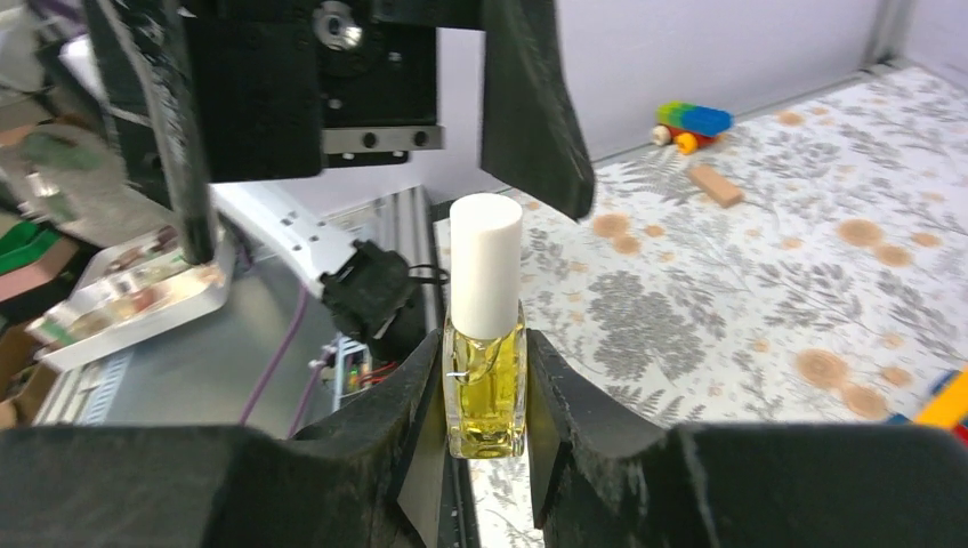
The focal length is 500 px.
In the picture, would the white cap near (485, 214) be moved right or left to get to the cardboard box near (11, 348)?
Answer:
left
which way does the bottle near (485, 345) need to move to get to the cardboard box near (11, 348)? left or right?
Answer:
left
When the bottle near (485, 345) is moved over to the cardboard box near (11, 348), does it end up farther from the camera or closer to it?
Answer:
farther
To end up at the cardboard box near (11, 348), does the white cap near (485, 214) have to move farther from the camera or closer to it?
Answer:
farther
